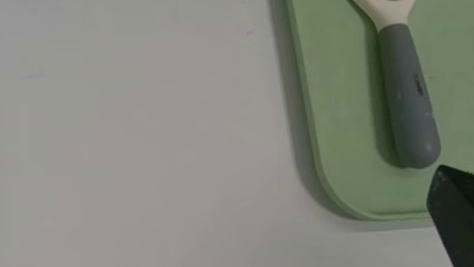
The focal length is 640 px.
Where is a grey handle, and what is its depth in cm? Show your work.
Position in the image: (416, 139)
Edges: (388, 26), (423, 167)
Apparent size = √((423 - 388)² + (167 - 26)²) = 145 px
True size ≈ 8.5 cm
Distance from the camera = focal length · true size / apparent size = 640 · 8.5 / 145 = 37.5 cm
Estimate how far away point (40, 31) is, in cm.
34.5
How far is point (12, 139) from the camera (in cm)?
32.8
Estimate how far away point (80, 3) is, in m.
0.354
